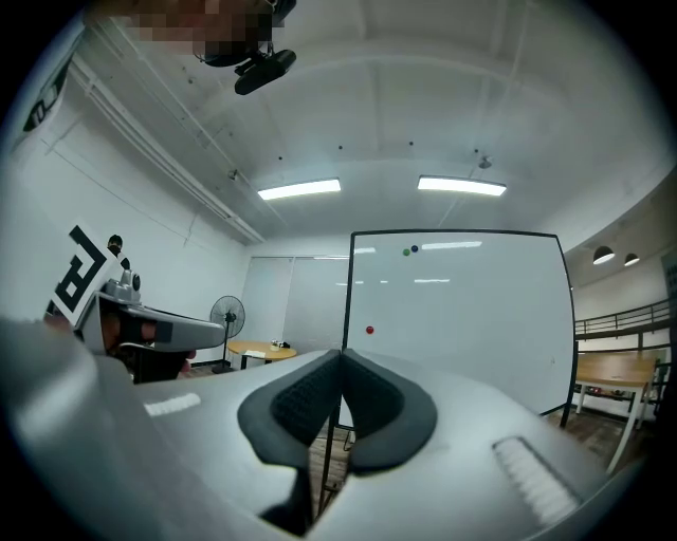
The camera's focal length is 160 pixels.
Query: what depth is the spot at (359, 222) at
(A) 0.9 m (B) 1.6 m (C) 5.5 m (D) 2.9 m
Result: (D) 2.9 m
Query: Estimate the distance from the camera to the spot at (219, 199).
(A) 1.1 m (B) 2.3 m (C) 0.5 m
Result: (B) 2.3 m
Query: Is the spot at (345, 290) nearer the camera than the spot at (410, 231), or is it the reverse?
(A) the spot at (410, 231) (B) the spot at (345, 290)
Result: (A) the spot at (410, 231)
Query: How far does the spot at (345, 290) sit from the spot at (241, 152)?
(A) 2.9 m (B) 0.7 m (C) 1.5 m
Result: (A) 2.9 m
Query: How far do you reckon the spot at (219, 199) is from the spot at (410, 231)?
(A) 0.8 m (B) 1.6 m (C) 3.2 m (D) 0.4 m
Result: (C) 3.2 m
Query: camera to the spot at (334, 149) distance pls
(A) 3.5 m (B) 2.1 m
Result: (B) 2.1 m
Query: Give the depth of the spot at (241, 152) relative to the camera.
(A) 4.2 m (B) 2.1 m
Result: (B) 2.1 m
